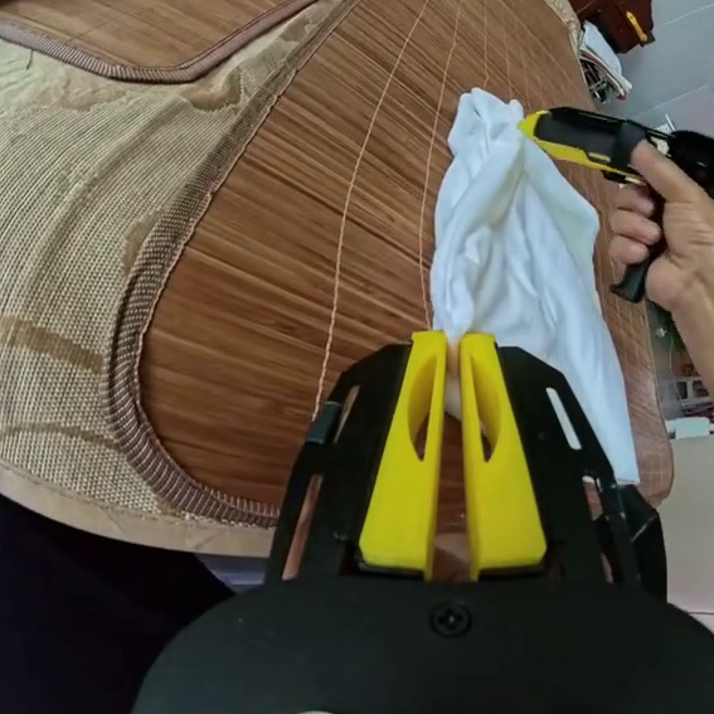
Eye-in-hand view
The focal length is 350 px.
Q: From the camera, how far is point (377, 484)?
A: 7.5 cm
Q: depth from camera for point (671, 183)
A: 13.8 cm
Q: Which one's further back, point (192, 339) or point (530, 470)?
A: point (192, 339)
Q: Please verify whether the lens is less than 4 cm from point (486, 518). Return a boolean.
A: false
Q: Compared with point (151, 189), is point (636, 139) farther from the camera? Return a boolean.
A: true
